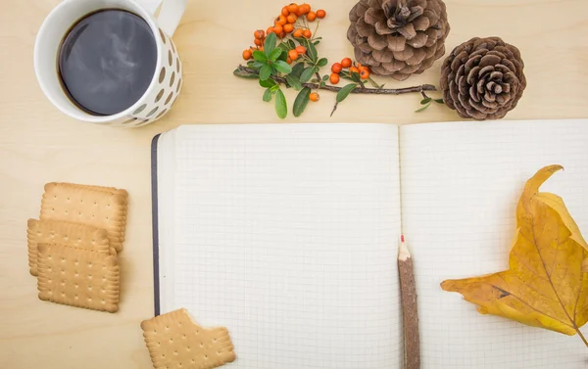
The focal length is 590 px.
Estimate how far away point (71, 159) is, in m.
0.41
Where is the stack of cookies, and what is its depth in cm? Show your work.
Location: (78, 245)
Edges: (76, 306), (80, 185)
Size in pixels = √((80 - 76)² + (306 - 185)²) = 121 px
Actual size ≈ 8.2 cm
Distance = focal length · actual size / size in pixels = 590 · 8.2 / 121 = 40.0 cm
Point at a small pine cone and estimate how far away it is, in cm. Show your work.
Location: (483, 78)
Edges: (445, 103), (519, 55)
Size in pixels = √((519 - 445)² + (103 - 55)²) = 88 px
Actual size ≈ 5.4 cm
Distance = focal length · actual size / size in pixels = 590 · 5.4 / 88 = 36.2 cm
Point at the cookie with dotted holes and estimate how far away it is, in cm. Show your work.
Location: (87, 207)
Edges: (43, 194), (125, 220)
Size in pixels = √((125 - 43)² + (220 - 194)²) = 86 px
Actual size ≈ 5.8 cm
Distance = focal length · actual size / size in pixels = 590 · 5.8 / 86 = 39.8 cm
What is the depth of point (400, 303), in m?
0.39
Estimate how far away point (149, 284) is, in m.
0.41
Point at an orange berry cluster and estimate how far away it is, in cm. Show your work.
Location: (351, 69)
Edges: (331, 70), (368, 69)
Size in pixels = √((368 - 331)² + (70 - 69)²) = 37 px
Actual size ≈ 2.5 cm
Distance = focal length · actual size / size in pixels = 590 · 2.5 / 37 = 39.9 cm
